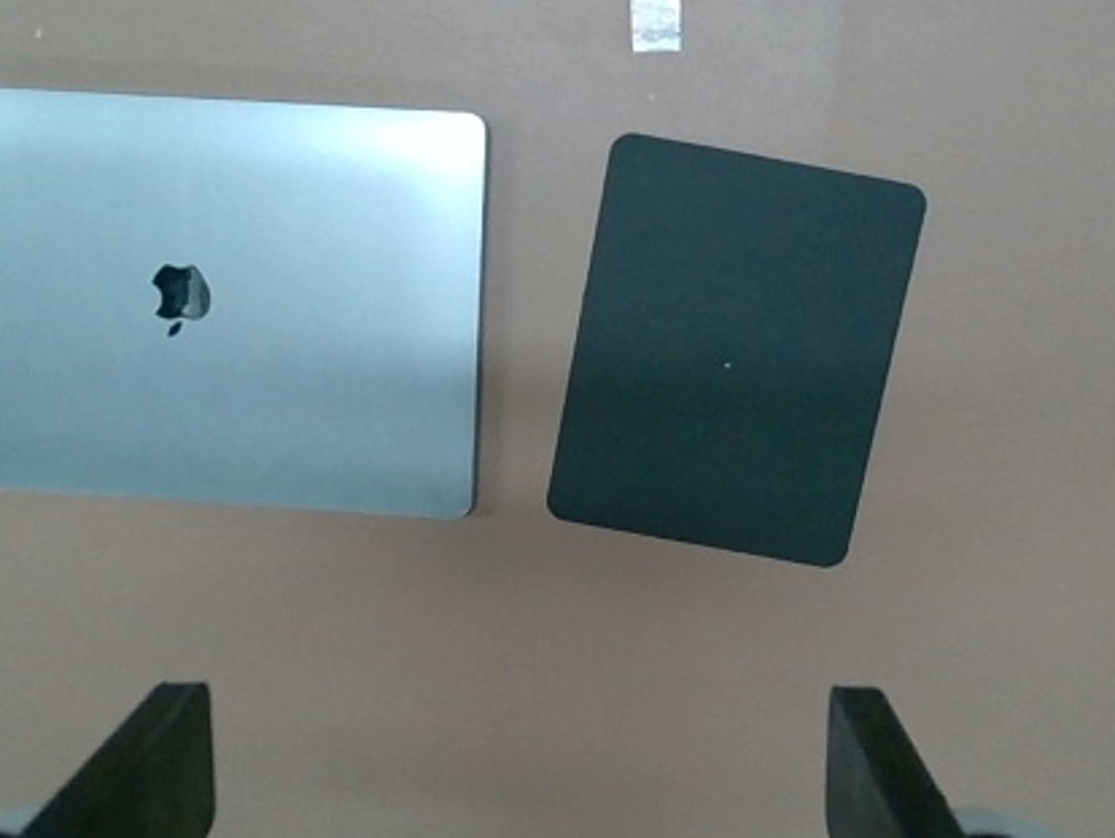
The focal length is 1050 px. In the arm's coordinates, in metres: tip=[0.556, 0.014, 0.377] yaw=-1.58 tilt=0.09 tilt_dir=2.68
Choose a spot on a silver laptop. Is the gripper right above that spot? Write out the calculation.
Silver laptop: pixel (176, 297)
Where the gripper would land: (597, 311)
Offset right in the picture ≈ -0.214 m
Offset up in the picture ≈ 0.012 m
Picture right, in the arm's axes = (cos(yaw), sin(yaw)) = (cos(-1.58), sin(-1.58)) = (-0.009, -1.000)
Picture up, in the arm's axes = (-sin(yaw), cos(yaw)) = (1.000, -0.009)
Move = offset right × picture right + offset up × picture up = -0.214 × (-0.009, -1.000) + 0.012 × (1.000, -0.009) = (0.014, 0.214) m
Goal = tip + move = (0.556, 0.014) + (0.014, 0.214) = (0.570, 0.228) m
Length of the move = √(0.014² + 0.214²) = 0.214 m
Lined up (within 0.02 m)? 0.214 ≥ 0.02, so no
